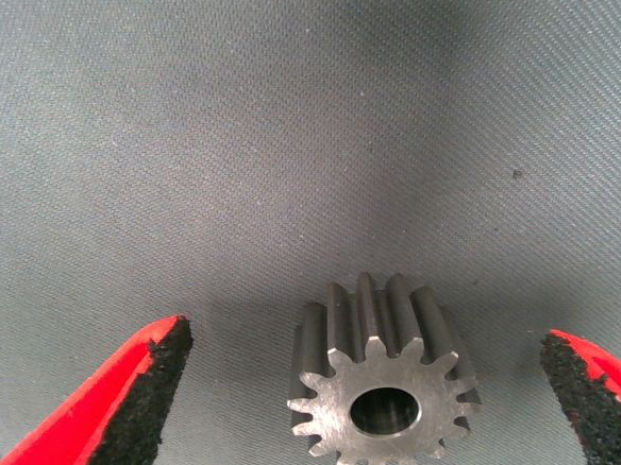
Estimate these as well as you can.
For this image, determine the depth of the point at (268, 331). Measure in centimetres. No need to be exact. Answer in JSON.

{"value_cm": 11}

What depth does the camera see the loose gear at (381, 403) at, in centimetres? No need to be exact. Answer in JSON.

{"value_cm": 9}

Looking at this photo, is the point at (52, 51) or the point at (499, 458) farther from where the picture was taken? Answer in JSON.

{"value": "point at (499, 458)"}

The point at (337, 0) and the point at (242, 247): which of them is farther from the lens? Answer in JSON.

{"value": "point at (242, 247)"}

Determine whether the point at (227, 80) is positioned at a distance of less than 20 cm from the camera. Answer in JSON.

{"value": true}

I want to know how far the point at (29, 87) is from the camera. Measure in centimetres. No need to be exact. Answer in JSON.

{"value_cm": 8}

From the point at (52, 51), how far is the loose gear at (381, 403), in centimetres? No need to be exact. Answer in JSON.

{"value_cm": 10}

